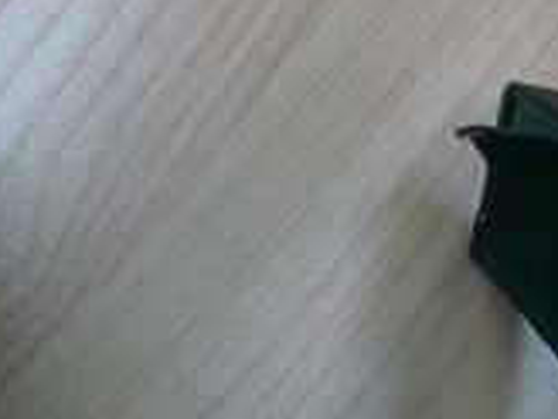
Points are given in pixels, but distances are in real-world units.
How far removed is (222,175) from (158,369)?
29mm

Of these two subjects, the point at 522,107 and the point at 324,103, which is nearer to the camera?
the point at 522,107

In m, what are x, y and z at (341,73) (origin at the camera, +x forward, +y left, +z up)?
(0.116, -0.009, 0.021)

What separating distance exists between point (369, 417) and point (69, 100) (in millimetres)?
60

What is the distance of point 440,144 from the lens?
0.374 feet

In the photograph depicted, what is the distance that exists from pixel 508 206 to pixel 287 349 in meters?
0.033

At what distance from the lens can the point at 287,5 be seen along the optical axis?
0.119 meters

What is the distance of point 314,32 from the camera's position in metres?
0.117

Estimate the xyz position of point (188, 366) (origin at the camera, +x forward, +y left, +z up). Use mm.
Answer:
(97, 12, -20)

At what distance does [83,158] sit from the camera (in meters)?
0.104

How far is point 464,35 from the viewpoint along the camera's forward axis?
12.1cm

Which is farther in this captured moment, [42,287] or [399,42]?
[399,42]

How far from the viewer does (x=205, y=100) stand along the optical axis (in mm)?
110

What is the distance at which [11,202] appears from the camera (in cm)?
10.0

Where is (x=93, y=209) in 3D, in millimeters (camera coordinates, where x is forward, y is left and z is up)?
(102, 26, 0)

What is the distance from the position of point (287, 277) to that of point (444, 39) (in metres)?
0.047

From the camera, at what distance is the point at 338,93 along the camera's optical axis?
4.49 inches

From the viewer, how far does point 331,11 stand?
0.119 meters

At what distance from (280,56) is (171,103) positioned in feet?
0.062

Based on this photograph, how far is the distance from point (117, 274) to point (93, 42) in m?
0.037
